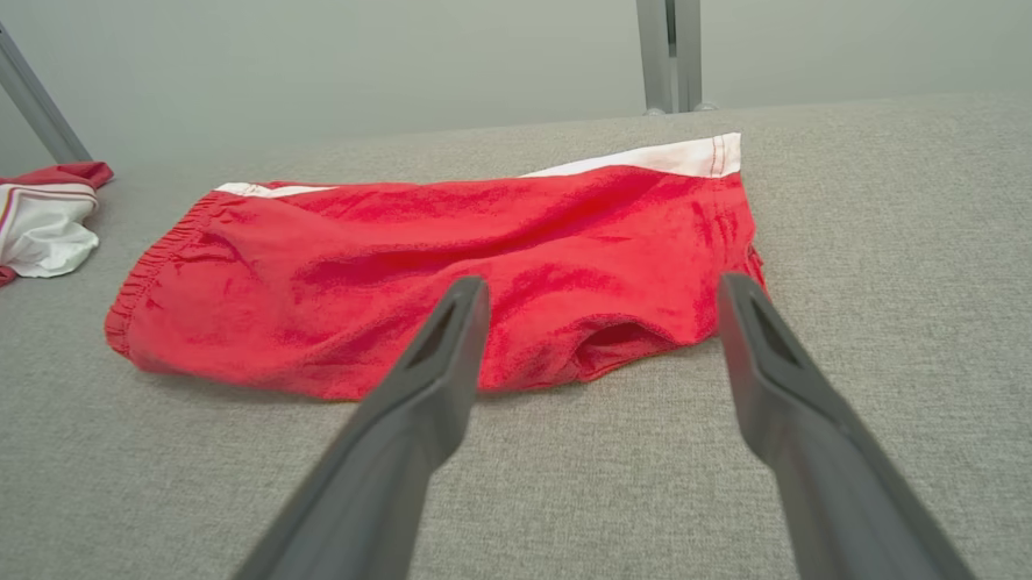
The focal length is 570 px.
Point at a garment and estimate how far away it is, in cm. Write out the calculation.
Position in the image: (279, 298)
Opposite edges: (108, 313), (751, 249)
Apparent size = sqrt((751 - 108)**2 + (313 - 249)**2) = 646 px
Actual size ~ 31.5 cm
Distance = focal length * actual size / apparent size = 570 * 31.5 / 646 = 27.8 cm
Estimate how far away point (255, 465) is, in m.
0.24
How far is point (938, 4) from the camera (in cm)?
66.9
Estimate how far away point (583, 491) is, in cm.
20.9
